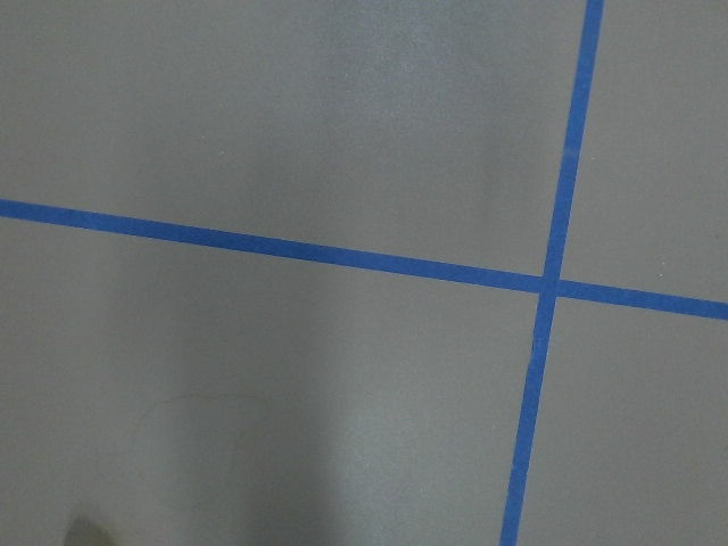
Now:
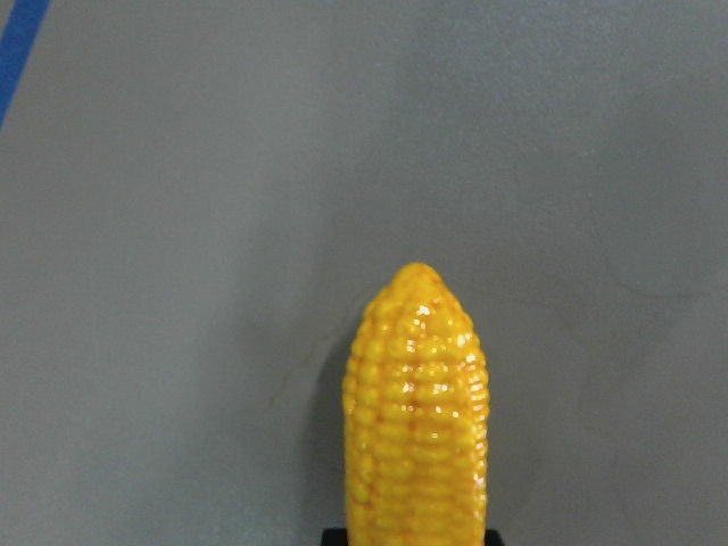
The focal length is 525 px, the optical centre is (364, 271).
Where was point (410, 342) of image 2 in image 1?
out of view
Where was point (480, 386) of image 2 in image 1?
out of view
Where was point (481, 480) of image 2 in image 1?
out of view
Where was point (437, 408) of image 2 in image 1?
out of view
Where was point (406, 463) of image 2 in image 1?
out of view
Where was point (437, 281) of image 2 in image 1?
out of view
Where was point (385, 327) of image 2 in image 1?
out of view
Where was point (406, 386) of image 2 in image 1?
out of view
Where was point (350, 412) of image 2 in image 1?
out of view
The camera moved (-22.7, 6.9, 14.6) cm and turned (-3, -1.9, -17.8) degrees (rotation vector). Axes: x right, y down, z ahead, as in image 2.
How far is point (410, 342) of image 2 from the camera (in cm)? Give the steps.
Same point in image 1: out of view, so can't triangulate
Estimated depth ≈ 12.9 cm
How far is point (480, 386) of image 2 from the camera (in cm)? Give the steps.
Same point in image 1: out of view, so can't triangulate
Estimated depth ≈ 13.3 cm
